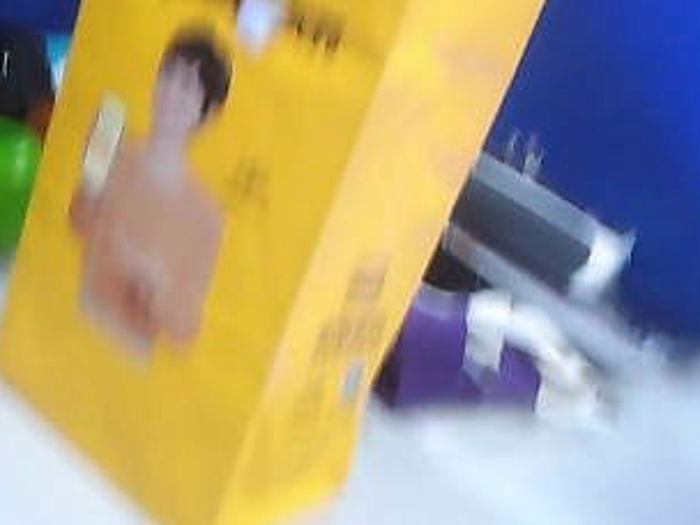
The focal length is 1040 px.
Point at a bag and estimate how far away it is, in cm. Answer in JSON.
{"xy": [270, 139], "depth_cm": 37.4}
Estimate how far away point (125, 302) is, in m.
0.42
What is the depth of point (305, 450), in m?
0.43
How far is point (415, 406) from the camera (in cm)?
56.4
